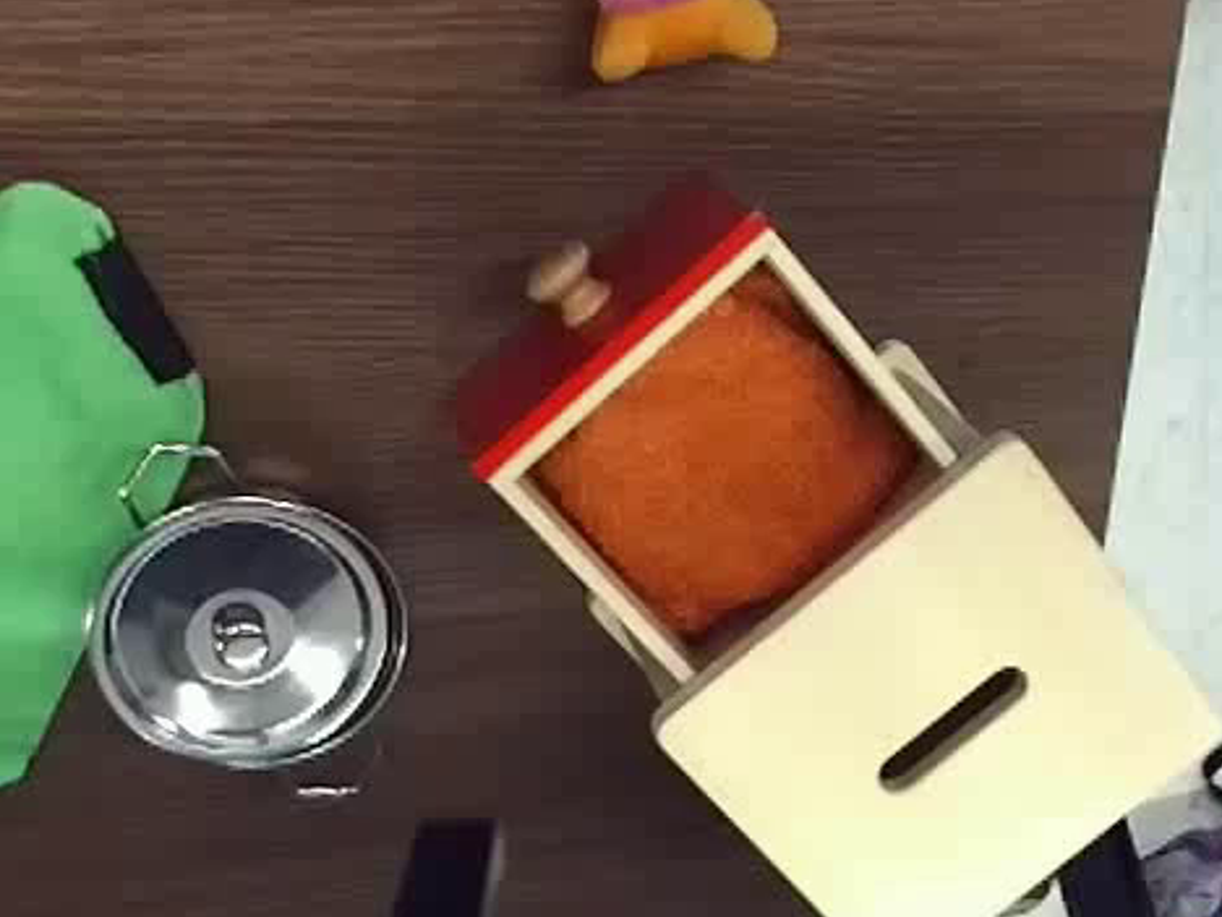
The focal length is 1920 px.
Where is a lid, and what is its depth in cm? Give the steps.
Position in the image: (249, 623)
Opposite edges: (106, 595), (398, 668)
Apparent span = √((398 - 106)² + (668 - 595)²) = 301 px
Real span ≈ 9.8 cm
Depth = focal length · real span / apparent span = 1920 · 9.8 / 301 = 62.5 cm
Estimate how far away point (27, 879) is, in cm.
69.6
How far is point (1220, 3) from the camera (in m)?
1.341
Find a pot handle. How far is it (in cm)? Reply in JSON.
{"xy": [168, 453], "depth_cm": 63.3}
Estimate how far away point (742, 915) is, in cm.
77.8
